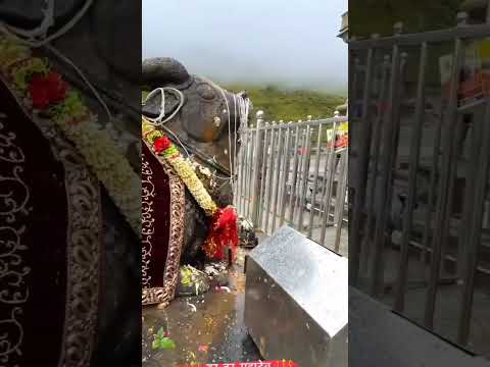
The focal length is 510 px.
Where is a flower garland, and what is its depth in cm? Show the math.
Position in the image: (199, 193)
Endpoints: (143, 117), (235, 256)
Span in the image = √((235 − 143)² + (256 − 117)²) = 167 px
Real span ≈ 113.5 cm
Depth = focal length × real span ÷ span in the image = 510 × 113.5 ÷ 167 = 346.6 cm
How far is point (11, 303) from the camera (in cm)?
172.5
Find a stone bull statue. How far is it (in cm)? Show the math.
Position in the image: (195, 134)
Endpoints: (179, 62), (201, 258)
Span in the image = √((201 − 179)² + (258 − 62)²) = 197 px
Real span ≈ 142.6 cm
Depth = focal length × real span ÷ span in the image = 510 × 142.6 ÷ 197 = 369.2 cm
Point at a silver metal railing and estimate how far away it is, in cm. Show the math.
Position in the image: (294, 178)
Endpoints: (256, 116), (343, 254)
Span in the image = √((343 − 256)² + (254 − 116)²) = 163 px
Real span ≈ 134.0 cm
Depth = focal length × real span ÷ span in the image = 510 × 134.0 ÷ 163 = 419.3 cm
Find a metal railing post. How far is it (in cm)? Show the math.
Position in the image: (257, 169)
Endpoints: (254, 225), (259, 111)
Span in the image = √((259 − 254)² + (225 − 111)²) = 114 px
Real span ≈ 109.6 cm
Depth = focal length × real span ÷ span in the image = 510 × 109.6 ÷ 114 = 490.3 cm
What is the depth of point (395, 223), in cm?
223.4
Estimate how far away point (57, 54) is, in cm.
172.8
